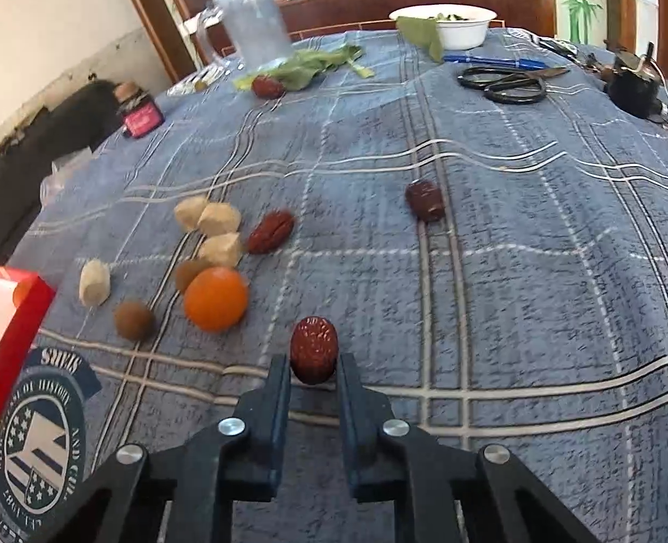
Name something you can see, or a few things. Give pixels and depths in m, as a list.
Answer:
- brown round fruit (133, 321): 0.153 m
- blue plaid tablecloth (503, 304): 0.130 m
- wrinkled red date (314, 350): 0.118 m

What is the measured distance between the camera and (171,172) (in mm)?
281

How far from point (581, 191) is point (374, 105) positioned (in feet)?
0.612

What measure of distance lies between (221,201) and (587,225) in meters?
0.236

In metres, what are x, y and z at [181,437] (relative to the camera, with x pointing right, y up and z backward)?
(-0.066, -0.072, -0.121)

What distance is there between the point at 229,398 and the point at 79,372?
0.384 feet

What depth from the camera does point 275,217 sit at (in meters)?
0.181

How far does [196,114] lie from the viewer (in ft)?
1.243

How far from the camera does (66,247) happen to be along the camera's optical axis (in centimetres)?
26.1

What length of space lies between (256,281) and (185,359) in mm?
55

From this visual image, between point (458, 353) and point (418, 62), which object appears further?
point (418, 62)

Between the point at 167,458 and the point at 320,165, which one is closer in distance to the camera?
the point at 167,458

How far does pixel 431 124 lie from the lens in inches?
8.28

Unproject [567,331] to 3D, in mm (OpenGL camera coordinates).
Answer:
(100, -24, -114)

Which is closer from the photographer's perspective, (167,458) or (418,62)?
(167,458)

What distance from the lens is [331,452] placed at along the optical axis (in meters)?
0.109

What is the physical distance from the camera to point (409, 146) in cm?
21.0

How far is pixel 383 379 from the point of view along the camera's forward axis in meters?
0.123
